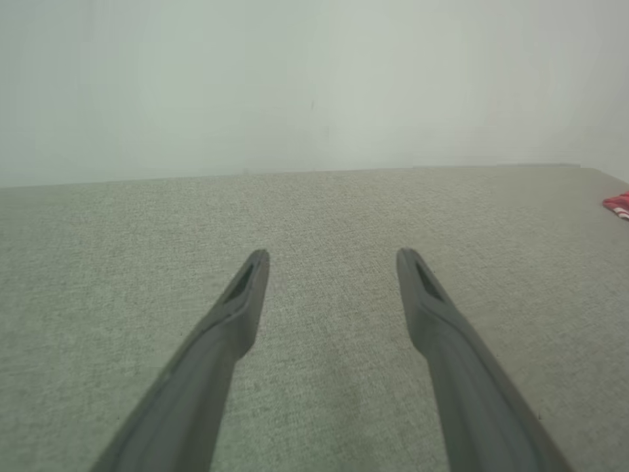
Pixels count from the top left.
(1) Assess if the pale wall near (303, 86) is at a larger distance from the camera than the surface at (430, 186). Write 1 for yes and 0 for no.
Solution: 1
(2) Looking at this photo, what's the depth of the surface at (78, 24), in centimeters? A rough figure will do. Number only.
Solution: 33
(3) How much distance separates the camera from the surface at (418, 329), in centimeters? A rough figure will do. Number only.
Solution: 8
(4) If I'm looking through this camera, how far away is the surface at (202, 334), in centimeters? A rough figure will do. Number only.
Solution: 7
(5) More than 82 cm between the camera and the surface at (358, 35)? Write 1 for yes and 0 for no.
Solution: 0
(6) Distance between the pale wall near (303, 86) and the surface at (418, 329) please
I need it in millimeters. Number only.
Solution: 426
